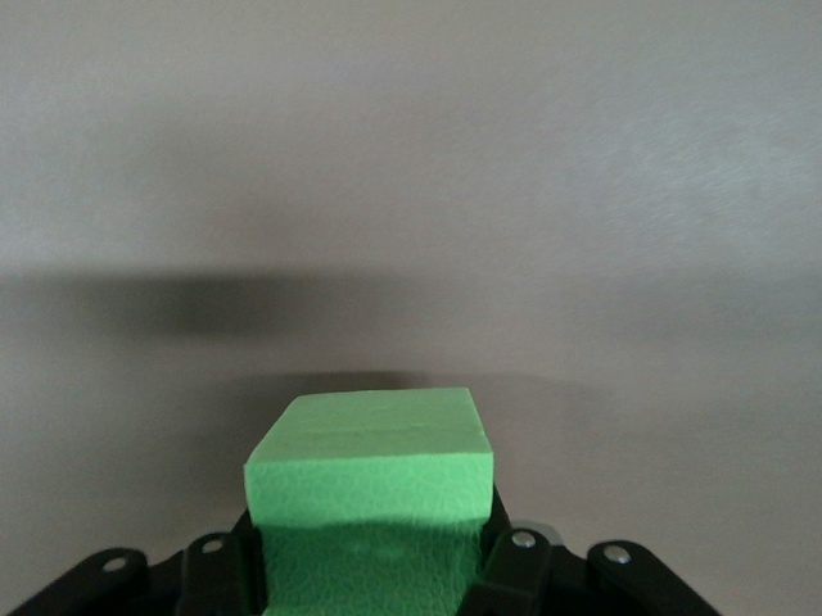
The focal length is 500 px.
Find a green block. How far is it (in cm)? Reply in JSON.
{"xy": [369, 484], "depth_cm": 11.9}
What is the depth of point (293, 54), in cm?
21.1
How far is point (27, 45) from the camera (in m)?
0.221
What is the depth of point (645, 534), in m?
0.225
